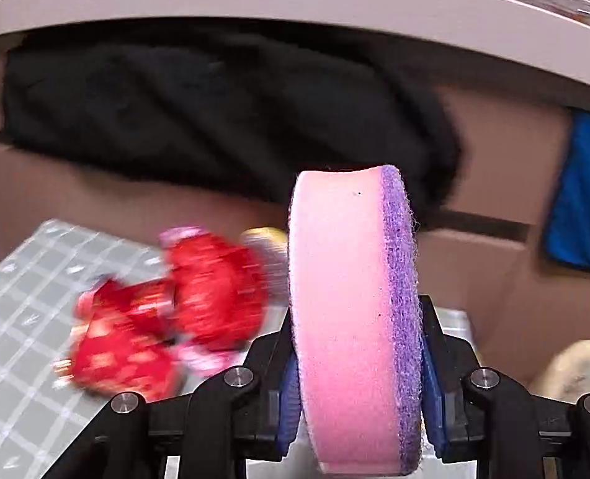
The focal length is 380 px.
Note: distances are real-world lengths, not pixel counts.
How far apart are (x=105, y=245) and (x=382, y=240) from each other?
47.3 cm

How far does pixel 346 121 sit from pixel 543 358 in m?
0.414

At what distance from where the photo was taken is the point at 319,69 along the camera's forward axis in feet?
0.991

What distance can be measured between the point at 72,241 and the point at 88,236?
0.026 m

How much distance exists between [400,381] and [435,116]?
270mm

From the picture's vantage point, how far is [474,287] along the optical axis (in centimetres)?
39.6

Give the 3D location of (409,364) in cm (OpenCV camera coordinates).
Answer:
(2.6, 3.0, 8.3)

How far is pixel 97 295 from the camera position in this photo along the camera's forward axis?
12.52 inches

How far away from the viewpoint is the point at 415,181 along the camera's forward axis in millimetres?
313

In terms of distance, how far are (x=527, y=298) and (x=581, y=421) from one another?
1.293 ft

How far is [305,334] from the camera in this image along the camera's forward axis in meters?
0.085

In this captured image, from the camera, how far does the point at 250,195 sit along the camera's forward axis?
40.3 cm

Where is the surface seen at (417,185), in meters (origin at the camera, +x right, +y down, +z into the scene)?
(0.105, -0.046, 0.315)

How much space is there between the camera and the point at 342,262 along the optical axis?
86mm

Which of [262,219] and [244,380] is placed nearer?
[244,380]

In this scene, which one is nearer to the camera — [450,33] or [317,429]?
[317,429]

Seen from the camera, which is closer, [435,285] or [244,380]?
[244,380]

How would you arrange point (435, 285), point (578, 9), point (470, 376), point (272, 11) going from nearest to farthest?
point (470, 376) → point (272, 11) → point (435, 285) → point (578, 9)

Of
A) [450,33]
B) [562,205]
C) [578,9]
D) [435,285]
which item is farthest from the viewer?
[578,9]

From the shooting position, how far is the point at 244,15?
29.1cm

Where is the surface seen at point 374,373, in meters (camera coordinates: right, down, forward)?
(0.017, 0.031, 0.082)

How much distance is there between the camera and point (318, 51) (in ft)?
0.995

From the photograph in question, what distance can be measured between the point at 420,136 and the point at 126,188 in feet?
1.151
